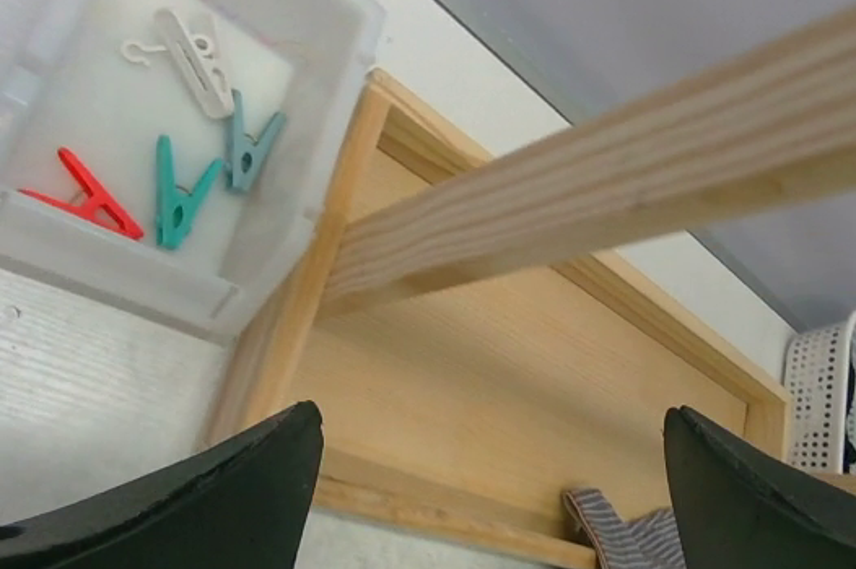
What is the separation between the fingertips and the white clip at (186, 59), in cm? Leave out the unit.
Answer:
29.1
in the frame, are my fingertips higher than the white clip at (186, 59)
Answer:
no
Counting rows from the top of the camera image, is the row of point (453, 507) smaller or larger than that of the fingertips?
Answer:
larger
